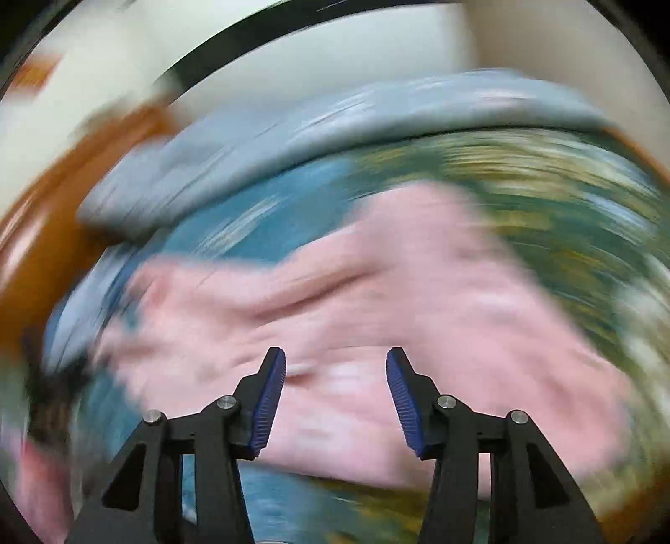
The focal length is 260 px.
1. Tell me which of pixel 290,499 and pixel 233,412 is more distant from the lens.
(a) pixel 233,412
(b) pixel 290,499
(b)
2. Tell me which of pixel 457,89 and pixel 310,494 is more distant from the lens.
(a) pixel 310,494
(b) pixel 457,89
(b)
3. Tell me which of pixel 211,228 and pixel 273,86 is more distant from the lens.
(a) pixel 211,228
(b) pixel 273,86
(b)
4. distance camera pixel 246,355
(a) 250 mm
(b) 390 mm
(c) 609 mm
(a)
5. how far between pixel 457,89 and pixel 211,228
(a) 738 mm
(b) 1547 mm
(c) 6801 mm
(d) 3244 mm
(a)
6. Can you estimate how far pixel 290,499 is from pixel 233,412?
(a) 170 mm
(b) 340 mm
(a)
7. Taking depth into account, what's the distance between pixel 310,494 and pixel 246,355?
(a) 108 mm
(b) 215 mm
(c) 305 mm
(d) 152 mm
(d)
